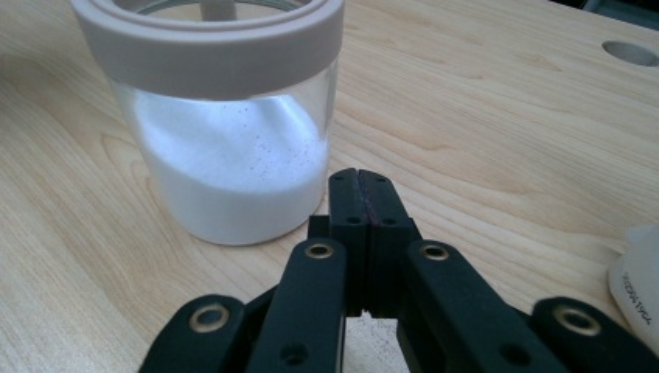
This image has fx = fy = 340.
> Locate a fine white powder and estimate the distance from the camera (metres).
<233, 193>, 0.12 metres
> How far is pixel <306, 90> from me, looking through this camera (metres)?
It's roughly 0.10 metres from the lens.
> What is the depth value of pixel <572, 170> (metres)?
Around 0.20 metres.
